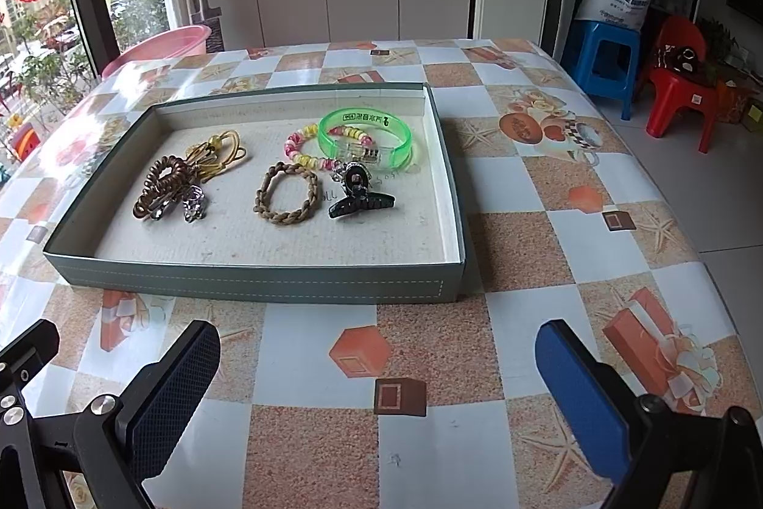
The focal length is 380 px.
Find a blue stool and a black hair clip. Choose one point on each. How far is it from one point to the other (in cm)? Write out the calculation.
Blue stool: pixel (594, 44), depth: about 126.2 cm
Black hair clip: pixel (354, 177), depth: about 25.6 cm
Difference across the image: about 116.7 cm
Depth difference = 126.2 - 25.6 = 100.6 cm
Straight-line distance = sqrt(difference across the image^2 + depth difference^2) = sqrt(116.7^2 + 100.6^2) = 154.1 cm
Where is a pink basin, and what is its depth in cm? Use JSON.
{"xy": [181, 41], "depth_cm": 108.4}
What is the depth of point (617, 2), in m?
1.10
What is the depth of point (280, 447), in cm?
15.2
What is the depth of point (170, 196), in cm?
26.5
